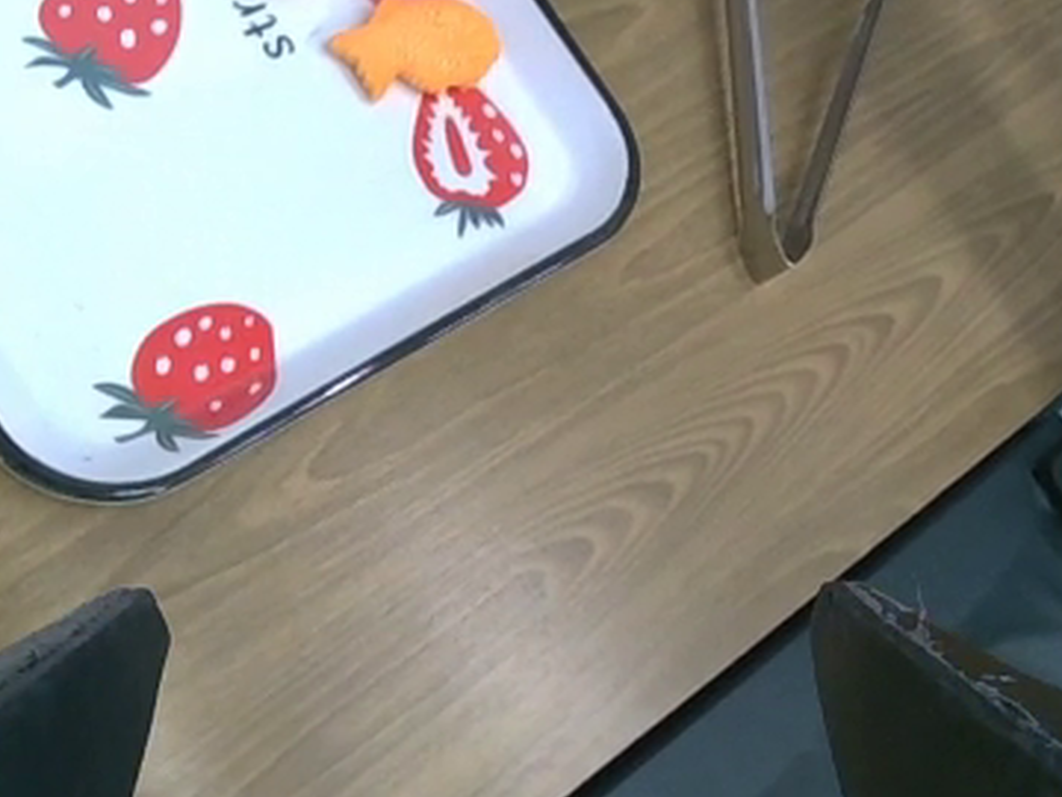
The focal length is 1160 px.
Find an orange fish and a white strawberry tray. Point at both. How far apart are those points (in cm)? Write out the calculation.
Orange fish: at (438, 45), depth ≈ 43.1 cm
White strawberry tray: at (143, 216), depth ≈ 39.7 cm
Gap in the image plane ≈ 12.3 cm
Depth gap = 43.1 − 39.7 = 3.4 cm
Total distance = √(gap in the image plane² + depth gap²) = √(12.3² + 3.4²) = 12.8 cm
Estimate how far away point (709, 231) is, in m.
0.48
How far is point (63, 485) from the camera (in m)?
0.35
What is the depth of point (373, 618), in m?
0.40
